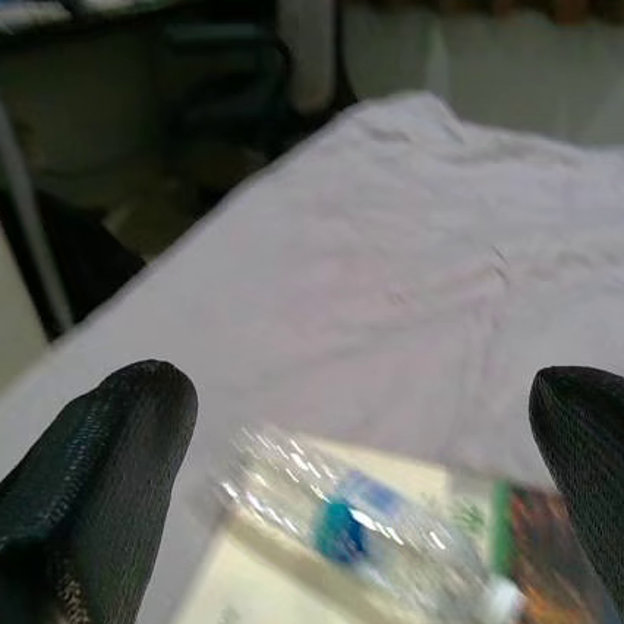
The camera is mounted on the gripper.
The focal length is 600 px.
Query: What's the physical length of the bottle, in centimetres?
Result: 21.4 centimeters end to end.
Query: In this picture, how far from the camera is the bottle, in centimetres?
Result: Its depth is about 41.0 centimeters.
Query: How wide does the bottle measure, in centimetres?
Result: My estimate is 5.2 centimeters.
